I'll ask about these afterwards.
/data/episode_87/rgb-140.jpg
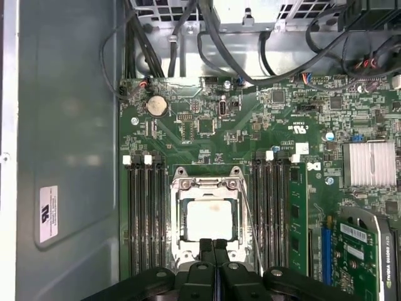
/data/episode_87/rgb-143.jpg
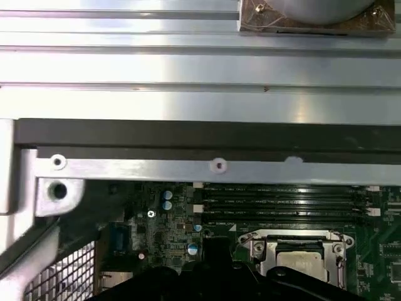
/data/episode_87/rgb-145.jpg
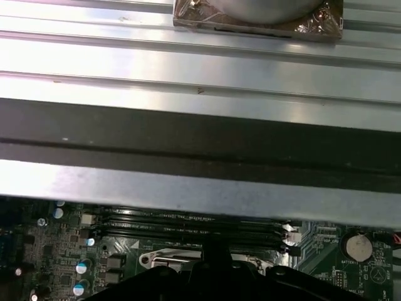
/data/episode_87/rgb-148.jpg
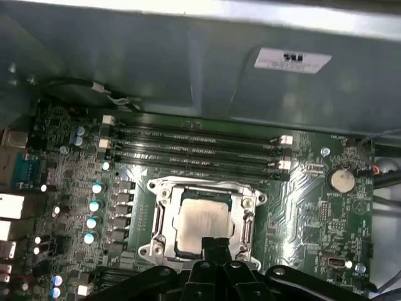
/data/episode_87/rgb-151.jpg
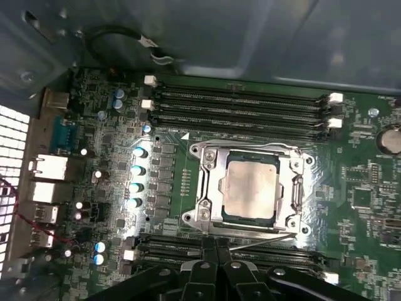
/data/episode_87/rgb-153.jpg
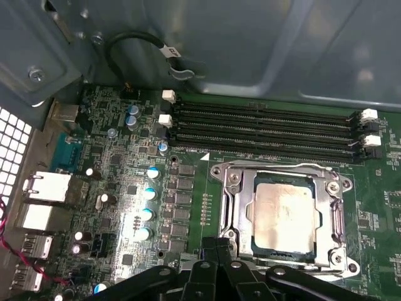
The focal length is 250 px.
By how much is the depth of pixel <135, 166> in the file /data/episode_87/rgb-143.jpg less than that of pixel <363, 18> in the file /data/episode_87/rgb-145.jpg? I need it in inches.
6.6 inches
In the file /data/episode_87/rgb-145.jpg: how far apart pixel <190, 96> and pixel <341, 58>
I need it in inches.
5.9 inches
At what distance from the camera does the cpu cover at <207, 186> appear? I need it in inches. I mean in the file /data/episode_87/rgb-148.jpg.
8.3 inches
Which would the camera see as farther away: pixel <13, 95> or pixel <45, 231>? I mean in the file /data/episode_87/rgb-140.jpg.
pixel <45, 231>
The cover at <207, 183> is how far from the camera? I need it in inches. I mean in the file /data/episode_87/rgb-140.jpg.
9.6 inches
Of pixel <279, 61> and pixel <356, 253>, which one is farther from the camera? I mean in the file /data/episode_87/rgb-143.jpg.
pixel <279, 61>
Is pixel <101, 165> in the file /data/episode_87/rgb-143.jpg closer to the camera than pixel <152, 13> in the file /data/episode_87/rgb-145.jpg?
yep
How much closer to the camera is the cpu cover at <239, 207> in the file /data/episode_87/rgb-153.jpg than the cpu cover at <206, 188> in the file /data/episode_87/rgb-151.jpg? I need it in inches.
1.2 inches
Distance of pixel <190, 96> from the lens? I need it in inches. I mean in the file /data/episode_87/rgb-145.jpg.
9.3 inches
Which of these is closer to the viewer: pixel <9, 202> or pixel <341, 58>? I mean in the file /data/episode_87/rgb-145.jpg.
pixel <9, 202>
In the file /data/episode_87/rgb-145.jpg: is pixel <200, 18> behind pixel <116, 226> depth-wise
yep
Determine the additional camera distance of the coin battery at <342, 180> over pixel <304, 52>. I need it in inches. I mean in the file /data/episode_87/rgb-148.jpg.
4.2 inches
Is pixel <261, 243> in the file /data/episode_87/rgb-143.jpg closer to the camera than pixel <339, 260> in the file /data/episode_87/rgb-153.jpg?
nope
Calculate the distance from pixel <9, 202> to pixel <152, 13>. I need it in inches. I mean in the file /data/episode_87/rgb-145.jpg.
8.1 inches
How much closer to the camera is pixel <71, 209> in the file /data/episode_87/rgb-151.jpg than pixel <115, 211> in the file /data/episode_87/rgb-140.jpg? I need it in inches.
1.7 inches
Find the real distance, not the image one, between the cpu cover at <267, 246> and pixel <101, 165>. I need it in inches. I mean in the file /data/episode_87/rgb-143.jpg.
7.0 inches
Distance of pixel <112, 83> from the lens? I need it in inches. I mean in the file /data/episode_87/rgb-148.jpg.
6.9 inches
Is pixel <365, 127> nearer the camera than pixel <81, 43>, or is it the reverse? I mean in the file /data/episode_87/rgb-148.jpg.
pixel <81, 43>
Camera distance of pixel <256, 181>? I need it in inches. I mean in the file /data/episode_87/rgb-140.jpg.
9.7 inches
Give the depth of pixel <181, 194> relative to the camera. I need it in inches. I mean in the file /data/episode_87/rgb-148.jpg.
8.1 inches
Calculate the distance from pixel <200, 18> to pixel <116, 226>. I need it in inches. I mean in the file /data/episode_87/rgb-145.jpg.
7.7 inches
